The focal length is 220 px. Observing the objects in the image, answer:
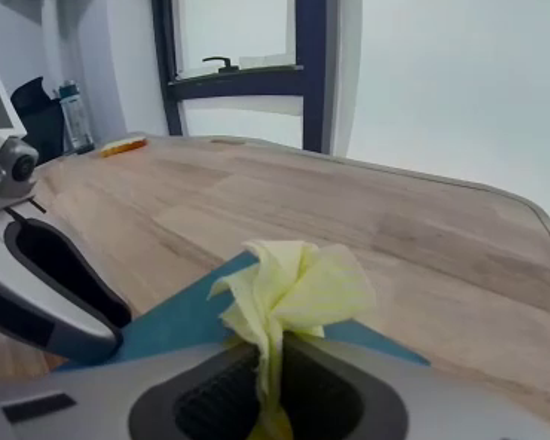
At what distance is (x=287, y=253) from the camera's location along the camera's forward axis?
116 millimetres

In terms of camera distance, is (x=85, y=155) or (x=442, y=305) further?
(x=85, y=155)

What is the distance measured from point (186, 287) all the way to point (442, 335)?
0.178 m

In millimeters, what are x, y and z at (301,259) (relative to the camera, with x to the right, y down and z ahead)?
(14, 21, 115)

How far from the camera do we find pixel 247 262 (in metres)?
0.170

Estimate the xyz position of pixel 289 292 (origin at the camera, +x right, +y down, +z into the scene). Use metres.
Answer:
(0.007, 0.035, 0.105)

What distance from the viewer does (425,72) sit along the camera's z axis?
21.01 inches

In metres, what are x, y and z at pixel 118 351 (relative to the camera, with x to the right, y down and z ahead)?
(-0.094, 0.078, 0.107)

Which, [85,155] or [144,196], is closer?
[144,196]

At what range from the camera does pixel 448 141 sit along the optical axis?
589 millimetres

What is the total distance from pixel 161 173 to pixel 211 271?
0.985 feet

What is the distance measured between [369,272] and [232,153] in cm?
37.8

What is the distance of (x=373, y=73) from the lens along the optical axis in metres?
0.628

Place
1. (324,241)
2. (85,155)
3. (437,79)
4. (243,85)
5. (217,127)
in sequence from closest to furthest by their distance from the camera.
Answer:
(324,241)
(437,79)
(85,155)
(243,85)
(217,127)

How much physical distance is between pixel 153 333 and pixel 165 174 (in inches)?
12.69

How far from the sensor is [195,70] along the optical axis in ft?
3.373

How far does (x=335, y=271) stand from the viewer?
11.0 cm

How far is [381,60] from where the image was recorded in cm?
59.3

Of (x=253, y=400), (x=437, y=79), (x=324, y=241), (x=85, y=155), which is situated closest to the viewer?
(x=253, y=400)

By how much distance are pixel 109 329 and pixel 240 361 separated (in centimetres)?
8.1

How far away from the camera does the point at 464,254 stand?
0.583 feet

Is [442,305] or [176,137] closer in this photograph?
[442,305]

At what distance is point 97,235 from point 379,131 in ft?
2.682
